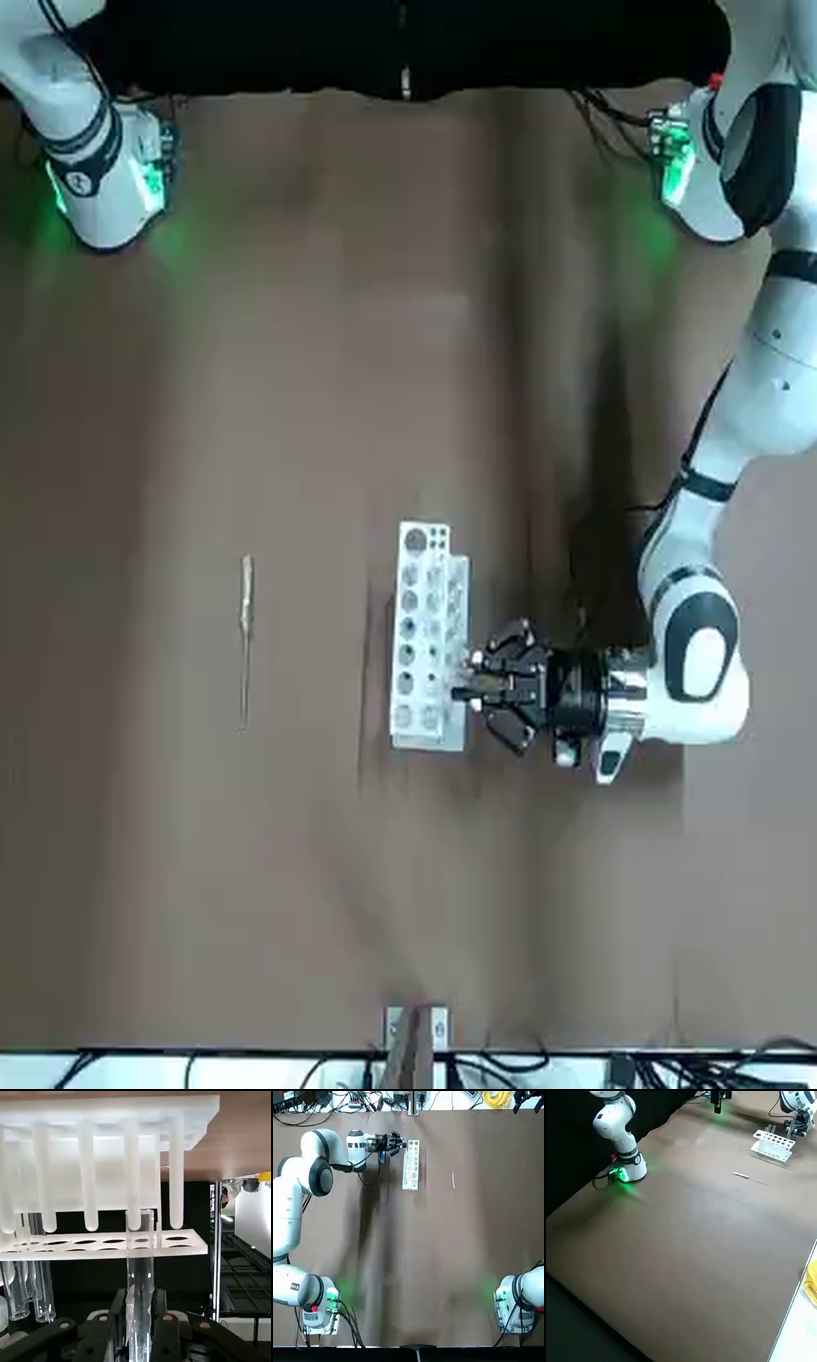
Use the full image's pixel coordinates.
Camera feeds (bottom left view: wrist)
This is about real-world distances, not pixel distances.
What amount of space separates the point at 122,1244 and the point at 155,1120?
107 millimetres

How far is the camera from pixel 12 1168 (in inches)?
7.18

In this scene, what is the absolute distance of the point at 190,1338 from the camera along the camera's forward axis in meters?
0.098

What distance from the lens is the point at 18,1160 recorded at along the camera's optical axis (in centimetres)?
18.2

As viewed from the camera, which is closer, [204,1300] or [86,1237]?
[86,1237]

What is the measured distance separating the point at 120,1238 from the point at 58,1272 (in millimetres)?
1434

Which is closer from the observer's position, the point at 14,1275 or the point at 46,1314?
the point at 14,1275

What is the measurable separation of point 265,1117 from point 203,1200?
49.51 inches

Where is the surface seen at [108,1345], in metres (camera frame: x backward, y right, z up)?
(-0.096, -0.012, -0.052)

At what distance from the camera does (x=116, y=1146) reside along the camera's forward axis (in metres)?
0.178

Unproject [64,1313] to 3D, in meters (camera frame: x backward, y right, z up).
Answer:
(-1.569, -0.495, -0.613)

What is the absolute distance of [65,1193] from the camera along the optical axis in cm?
18.7

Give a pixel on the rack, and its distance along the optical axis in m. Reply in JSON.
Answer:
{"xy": [91, 1147], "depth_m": 0.142}

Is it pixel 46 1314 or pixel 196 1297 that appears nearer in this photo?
pixel 46 1314

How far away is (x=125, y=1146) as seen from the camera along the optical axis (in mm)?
135

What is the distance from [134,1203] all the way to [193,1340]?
3.22 inches

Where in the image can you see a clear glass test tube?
[140,1261]

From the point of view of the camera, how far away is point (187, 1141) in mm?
180

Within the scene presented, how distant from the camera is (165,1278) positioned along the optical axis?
1451 mm
